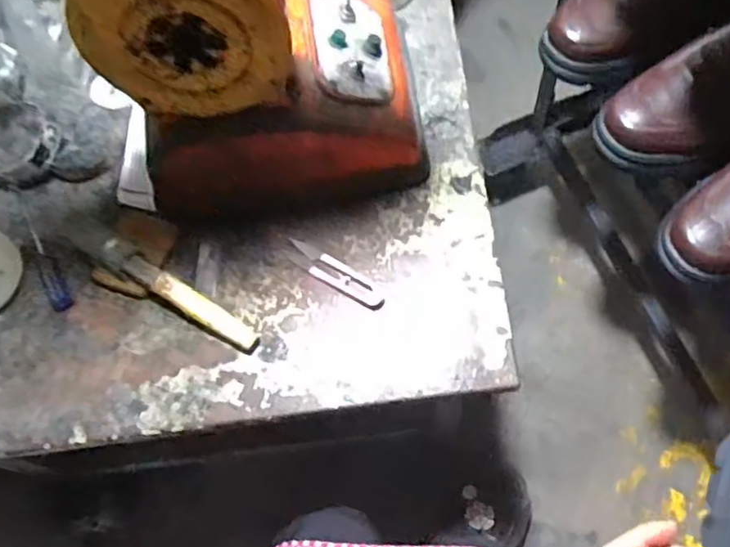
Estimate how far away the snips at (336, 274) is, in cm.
52.7
